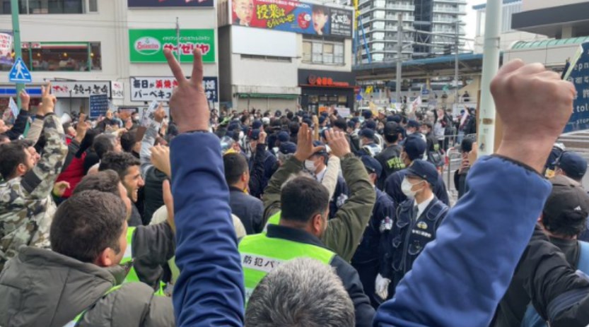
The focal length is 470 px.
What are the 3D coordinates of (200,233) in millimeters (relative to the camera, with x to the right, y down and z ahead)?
(-273, 203, 1360)

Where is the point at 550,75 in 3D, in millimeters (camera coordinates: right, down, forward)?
(499, -171, 913)

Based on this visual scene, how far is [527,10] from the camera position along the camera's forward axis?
111 ft

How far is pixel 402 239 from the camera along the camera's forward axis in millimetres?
4387

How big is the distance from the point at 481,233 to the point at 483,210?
1.8 inches

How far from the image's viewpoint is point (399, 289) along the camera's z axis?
1035mm

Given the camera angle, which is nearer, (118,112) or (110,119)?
(110,119)

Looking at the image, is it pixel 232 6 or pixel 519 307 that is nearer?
pixel 519 307

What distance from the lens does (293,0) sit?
36.8 meters

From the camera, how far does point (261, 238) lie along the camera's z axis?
274 centimetres

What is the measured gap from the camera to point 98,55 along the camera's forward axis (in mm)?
31297

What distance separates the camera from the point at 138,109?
27109mm

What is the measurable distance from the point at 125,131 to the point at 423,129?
7.75 meters

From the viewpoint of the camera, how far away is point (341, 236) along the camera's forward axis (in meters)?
3.21

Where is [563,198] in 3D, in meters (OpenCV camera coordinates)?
(1.55, 0.20, 2.70)

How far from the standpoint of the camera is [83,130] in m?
7.39

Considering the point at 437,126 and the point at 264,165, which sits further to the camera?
the point at 437,126

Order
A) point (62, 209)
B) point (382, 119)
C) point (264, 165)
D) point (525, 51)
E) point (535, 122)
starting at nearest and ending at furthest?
point (535, 122), point (62, 209), point (264, 165), point (382, 119), point (525, 51)

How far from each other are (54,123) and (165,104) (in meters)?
18.0

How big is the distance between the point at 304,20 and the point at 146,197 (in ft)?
113

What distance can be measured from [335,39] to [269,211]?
1488 inches

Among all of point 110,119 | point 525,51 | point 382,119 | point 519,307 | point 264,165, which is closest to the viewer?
point 519,307

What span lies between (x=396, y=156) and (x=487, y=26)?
297cm
